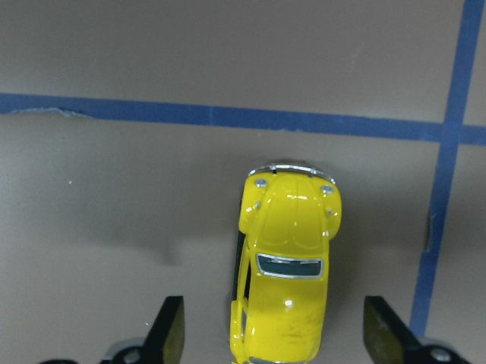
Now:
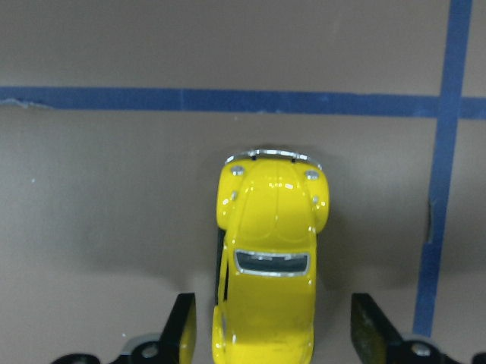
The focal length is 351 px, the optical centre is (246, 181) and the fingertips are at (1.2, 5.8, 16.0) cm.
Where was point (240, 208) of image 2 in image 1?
[262, 217]
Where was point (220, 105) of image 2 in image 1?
[245, 122]
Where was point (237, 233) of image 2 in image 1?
[258, 238]
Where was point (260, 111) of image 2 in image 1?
[281, 129]
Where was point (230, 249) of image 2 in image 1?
[252, 252]
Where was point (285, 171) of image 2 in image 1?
[304, 185]
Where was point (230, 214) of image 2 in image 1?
[253, 222]
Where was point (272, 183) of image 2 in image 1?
[291, 196]
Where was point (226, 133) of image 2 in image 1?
[250, 147]
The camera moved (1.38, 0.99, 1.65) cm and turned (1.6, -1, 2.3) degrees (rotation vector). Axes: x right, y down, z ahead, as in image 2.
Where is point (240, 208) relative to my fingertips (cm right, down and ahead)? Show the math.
Match in image 1: (262, 217)
Lens distortion: small
Without the rotation = (262, 217) rotated by (-1.6, 1, -2.3) degrees = (270, 226)
Parallax in x = 270 - 240 = 30 px
Pixels from centre = 270 - 246 = 24 px
Depth = (focal length × move right - pixels from centre × move ahead) / parallax = (351 × 1.38 - 24 × 1.65) / 30 = (484.38 - 39.6) / 30 = 444.78 / 30 = 14.8 cm
Right of the camera = (x - centre x) × depth / focal length = (240 - 246) × 14.8 / 351 = -0.3 cm
Down from the camera = (y - centre y) × depth / focal length = (208 - 181) × 14.8 / 351 = 1.1 cm
From the fingertips = (right, down, depth) - fingertips = (-0.3, 1.1, 14.8) - (1.2, 5.8, 16.0) = (-1.5, -4.7, -1.2) cm
Would the fingertips close on that exact spot? no
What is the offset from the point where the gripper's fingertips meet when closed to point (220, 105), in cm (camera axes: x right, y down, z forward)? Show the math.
Match in image 1: (245, 122)
Lens distortion: small
Without the rotation = (245, 122) rotated by (-1.6, 1, -2.3) degrees = (249, 132)
Parallax in x = 249 - 220 = 29 px
Pixels from centre = 249 - 246 = 3 px
Depth = (focal length × move right - pixels from centre × move ahead) / parallax = (351 × 1.38 - 3 × 1.65) / 29 = (484.38 - 4.95) / 29 = 479.43 / 29 = 16.5 cm
Right of the camera = (x - centre x) × depth / focal length = (220 - 246) × 16.5 / 351 = -1.2 cm
Down from the camera = (y - centre y) × depth / focal length = (105 - 181) × 16.5 / 351 = -3.6 cm
From the fingertips = (right, down, depth) - fingertips = (-1.2, -3.6, 16.5) - (1.2, 5.8, 16.0) = (-2.4, -9.4, 0.5) cm
Would the fingertips close on that exact spot? no
